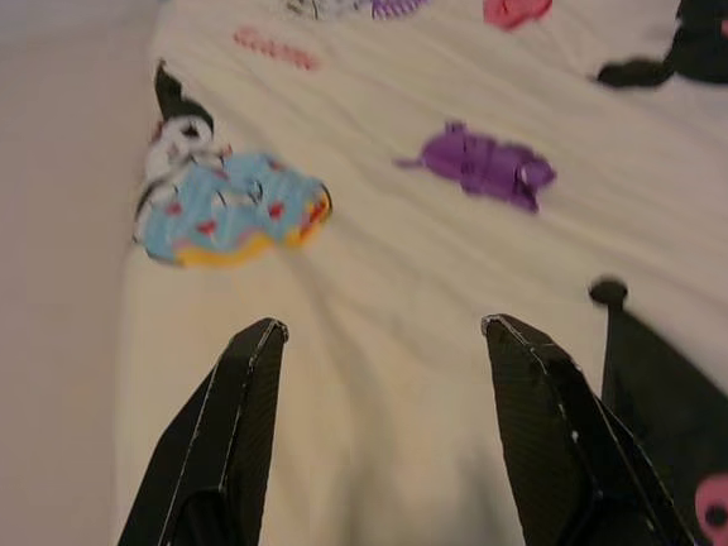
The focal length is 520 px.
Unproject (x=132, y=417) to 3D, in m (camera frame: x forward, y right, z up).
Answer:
(0.260, -0.118, -0.074)

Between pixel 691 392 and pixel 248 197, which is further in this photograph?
pixel 248 197

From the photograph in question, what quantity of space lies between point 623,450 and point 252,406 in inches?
2.11

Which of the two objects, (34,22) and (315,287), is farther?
(34,22)

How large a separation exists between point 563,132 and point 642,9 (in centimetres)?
20.5

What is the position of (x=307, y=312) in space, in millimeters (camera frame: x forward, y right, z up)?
(309, -33, -24)

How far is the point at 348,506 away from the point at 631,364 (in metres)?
0.16

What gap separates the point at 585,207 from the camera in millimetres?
348

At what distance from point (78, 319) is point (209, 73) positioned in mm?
280

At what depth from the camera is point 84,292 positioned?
0.37 m

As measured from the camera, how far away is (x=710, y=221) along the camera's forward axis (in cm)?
32.4

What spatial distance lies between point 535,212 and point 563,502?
301 mm

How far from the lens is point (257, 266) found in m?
0.33

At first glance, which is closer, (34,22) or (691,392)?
(691,392)

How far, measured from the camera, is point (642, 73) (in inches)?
17.40

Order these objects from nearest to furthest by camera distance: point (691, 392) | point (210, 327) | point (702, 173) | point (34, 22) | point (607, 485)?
point (607, 485), point (691, 392), point (210, 327), point (702, 173), point (34, 22)

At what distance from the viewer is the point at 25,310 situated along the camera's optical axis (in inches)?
14.40

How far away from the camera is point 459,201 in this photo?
36.9 cm

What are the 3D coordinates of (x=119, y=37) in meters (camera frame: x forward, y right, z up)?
(0.747, -0.352, 0.339)

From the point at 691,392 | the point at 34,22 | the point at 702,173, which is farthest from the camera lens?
the point at 34,22

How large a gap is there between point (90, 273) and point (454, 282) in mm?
265

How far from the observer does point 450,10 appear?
0.58 meters

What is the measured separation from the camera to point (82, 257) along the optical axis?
39.6 centimetres
